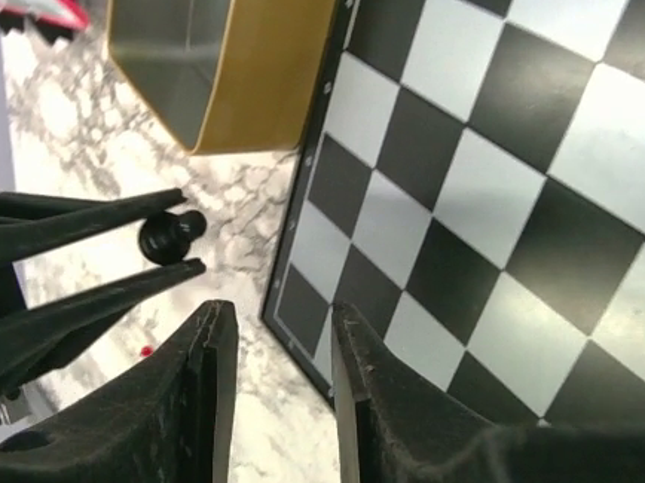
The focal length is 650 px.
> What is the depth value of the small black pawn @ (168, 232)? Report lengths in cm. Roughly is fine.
About 18 cm.
